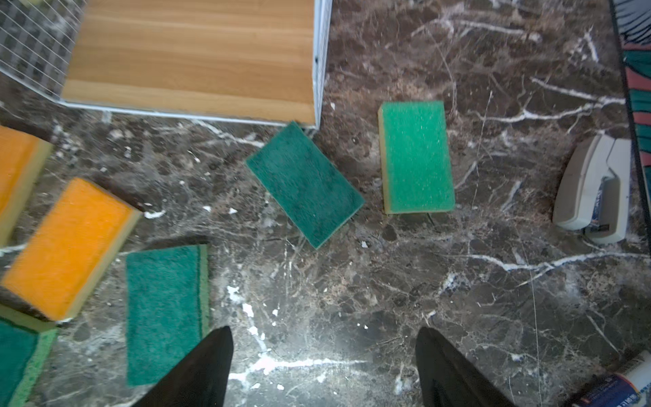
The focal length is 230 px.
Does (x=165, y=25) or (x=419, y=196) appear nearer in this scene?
(x=419, y=196)

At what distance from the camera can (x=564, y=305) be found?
246 mm

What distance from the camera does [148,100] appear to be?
261 mm

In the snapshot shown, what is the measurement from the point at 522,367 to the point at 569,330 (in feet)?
0.214

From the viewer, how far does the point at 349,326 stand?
0.240m

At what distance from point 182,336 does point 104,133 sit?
237mm

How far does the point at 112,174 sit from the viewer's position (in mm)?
259

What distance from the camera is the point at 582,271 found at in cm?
25.1

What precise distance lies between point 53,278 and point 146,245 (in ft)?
0.265

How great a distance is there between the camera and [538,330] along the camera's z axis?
0.791 feet

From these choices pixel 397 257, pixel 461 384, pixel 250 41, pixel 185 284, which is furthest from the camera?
pixel 250 41

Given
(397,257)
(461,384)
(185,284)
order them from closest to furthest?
(461,384), (185,284), (397,257)

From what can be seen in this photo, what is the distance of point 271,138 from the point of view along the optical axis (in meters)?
0.272

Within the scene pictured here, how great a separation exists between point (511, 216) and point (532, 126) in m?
0.110

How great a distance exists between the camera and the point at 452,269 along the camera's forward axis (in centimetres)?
25.0

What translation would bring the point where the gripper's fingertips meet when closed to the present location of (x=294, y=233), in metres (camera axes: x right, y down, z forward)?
(-0.032, -0.025, 0.160)

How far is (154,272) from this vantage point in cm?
22.4

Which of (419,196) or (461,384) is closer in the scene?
(461,384)

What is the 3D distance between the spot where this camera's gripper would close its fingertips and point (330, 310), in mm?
155

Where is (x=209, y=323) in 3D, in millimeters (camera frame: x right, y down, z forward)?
(-117, 110, 237)

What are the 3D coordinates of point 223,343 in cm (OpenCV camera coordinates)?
(-3.8, 4.8, 8.7)

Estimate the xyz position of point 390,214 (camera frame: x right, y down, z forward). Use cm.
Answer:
(7.6, 0.5, 25.4)

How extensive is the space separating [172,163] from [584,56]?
527mm

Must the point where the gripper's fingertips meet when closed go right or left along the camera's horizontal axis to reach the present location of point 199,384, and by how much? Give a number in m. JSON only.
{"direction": "left", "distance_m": 0.039}

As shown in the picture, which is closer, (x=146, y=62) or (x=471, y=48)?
(x=146, y=62)

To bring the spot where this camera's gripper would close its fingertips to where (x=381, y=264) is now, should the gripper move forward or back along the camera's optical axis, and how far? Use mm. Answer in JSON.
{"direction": "forward", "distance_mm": 155}

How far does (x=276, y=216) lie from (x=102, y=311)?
7.89 inches
